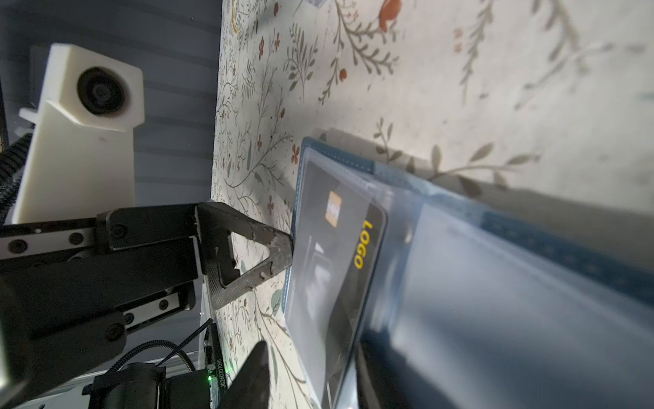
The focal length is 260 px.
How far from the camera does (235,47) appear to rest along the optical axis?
0.34 metres

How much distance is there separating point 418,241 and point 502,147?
0.03 metres

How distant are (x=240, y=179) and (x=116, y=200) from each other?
15.4 centimetres

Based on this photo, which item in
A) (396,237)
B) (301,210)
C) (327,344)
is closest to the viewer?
(396,237)

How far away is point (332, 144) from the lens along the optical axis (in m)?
0.13

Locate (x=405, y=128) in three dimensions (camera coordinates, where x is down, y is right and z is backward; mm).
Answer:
(-23, 25, -87)

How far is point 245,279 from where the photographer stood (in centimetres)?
15.2

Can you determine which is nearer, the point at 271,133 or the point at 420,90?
the point at 420,90

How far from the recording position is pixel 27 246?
0.11m

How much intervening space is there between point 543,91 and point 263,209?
19.3 centimetres

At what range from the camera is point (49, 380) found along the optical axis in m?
0.10

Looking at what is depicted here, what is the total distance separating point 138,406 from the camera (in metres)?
0.30

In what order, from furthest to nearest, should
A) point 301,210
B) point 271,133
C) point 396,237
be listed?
point 271,133 → point 301,210 → point 396,237

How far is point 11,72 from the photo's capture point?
383 mm

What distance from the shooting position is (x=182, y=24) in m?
0.47

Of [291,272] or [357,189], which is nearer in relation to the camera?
[357,189]

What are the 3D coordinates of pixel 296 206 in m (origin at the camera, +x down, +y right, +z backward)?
(0.001, -0.017, -0.138)

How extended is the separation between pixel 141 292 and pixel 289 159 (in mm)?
112

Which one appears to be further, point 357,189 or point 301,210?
point 301,210

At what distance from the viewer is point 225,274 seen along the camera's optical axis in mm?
167

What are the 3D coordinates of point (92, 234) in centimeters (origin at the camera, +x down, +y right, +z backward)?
(1.5, -12.4, -13.3)

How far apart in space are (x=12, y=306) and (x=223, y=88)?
0.43 meters

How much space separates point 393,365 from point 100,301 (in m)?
0.14
